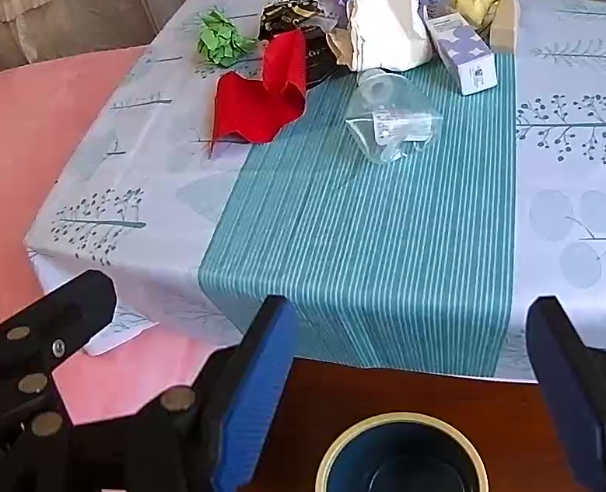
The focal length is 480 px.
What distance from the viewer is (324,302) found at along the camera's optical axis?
0.329 m

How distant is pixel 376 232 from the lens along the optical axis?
339mm

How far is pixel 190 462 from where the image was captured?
0.078 metres

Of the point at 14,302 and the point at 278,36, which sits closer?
the point at 278,36

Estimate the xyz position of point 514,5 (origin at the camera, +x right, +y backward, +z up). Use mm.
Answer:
(195, -377, 229)

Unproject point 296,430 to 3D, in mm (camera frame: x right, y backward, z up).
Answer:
(-27, -925, -376)

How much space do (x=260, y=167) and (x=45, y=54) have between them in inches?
65.25

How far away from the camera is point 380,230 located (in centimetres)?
33.8

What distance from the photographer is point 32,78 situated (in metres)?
0.975

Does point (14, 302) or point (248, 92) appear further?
point (14, 302)

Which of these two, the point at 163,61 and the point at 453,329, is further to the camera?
the point at 163,61

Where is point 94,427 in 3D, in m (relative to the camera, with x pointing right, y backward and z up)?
(-0.045, -0.089, -0.039)

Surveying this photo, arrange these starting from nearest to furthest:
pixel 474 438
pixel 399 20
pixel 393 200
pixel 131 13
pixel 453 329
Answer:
pixel 453 329 < pixel 393 200 < pixel 399 20 < pixel 474 438 < pixel 131 13

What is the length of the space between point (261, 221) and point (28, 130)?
0.736m

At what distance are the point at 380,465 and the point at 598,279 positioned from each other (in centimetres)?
67.8

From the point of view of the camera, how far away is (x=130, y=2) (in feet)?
4.402

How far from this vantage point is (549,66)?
14.87 inches

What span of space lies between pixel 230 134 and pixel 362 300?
215 millimetres

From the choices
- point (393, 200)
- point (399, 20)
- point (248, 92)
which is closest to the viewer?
point (393, 200)

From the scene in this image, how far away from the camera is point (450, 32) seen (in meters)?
0.386

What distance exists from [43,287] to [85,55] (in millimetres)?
682

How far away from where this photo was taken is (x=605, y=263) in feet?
0.888

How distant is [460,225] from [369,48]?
181 millimetres
